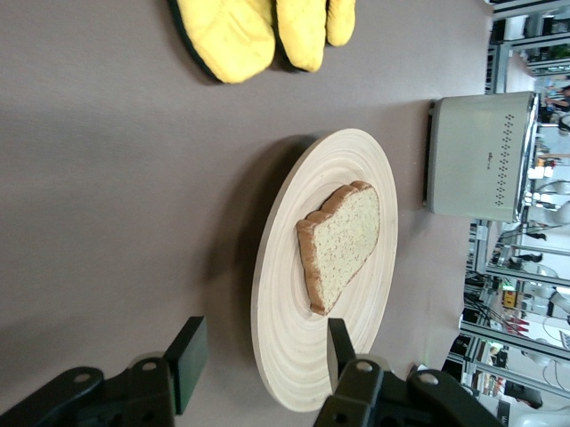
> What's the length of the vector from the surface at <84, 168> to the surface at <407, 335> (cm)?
77.2cm
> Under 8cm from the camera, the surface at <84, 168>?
No
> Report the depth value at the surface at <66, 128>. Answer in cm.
18.2cm
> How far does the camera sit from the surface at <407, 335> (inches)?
31.0in
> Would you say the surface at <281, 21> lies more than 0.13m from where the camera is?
Yes
